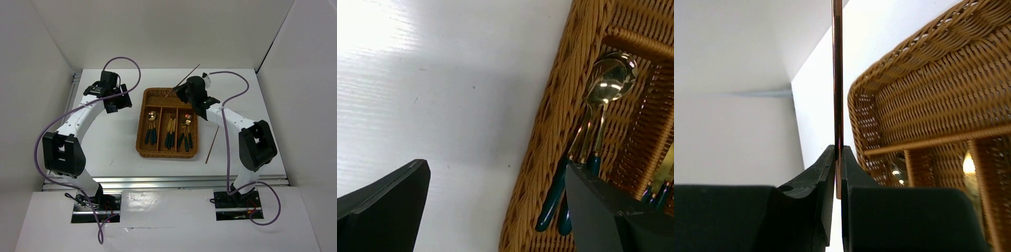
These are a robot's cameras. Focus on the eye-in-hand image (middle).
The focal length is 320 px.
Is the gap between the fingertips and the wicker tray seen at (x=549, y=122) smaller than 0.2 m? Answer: Yep.
